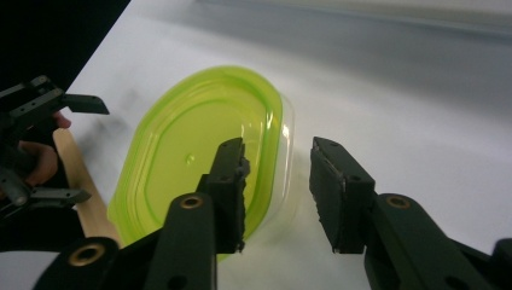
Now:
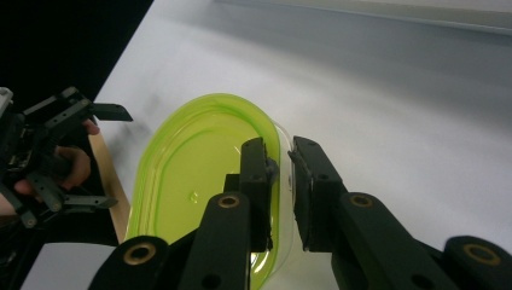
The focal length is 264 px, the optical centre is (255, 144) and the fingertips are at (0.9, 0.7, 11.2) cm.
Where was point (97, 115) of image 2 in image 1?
[70, 106]
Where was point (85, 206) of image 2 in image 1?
[54, 199]
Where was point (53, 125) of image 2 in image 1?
[20, 114]
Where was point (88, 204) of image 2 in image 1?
[58, 198]
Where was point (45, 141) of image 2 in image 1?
[9, 132]
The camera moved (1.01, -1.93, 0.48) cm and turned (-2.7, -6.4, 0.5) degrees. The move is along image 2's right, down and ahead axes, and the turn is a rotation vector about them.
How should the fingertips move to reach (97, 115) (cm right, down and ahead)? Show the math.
Same point in image 1: (70, 106)
Lens distortion: small
With the camera's turn undone = (70, 106) rotated by (2.7, 6.4, -0.5) degrees = (109, 98)
Parallax in y = 98 - 115 = -17 px
Pixels from centre = 98 - 144 = -46 px
Depth = (focal length * move down - pixels from centre * move ahead) / parallax = (264 * (-1.93) - (-46) * 0.48) / (-17) = (-509.52 - (-22.08)) / (-17) = -487.44 / (-17) = 28.7 cm
Right of the camera ~ -17.4 cm
Down from the camera ~ -3.2 cm
Offset = (right, down, depth) - fingertips = (-17.4, -3.2, 28.7) - (0.9, 0.7, 11.2) = (-18.3, -3.9, 17.5) cm
Would closing now pinch that exact spot? no
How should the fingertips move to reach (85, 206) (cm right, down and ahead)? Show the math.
Same point in image 1: (54, 199)
Lens distortion: small
With the camera's turn undone = (54, 199) rotated by (2.7, 6.4, -0.5) degrees = (99, 184)
Parallax in y = 184 - 206 = -22 px
Pixels from centre = 184 - 144 = 40 px
Depth = (focal length * move down - pixels from centre * move ahead) / parallax = (264 * (-1.93) - 40 * 0.48) / (-22) = (-509.52 - 19.2) / (-22) = -528.72 / (-22) = 24.0 cm
Right of the camera ~ -15.7 cm
Down from the camera ~ 5.6 cm
Offset = (right, down, depth) - fingertips = (-15.7, 5.6, 24.0) - (0.9, 0.7, 11.2) = (-16.6, 4.9, 12.8) cm
Would closing now pinch that exact spot? no
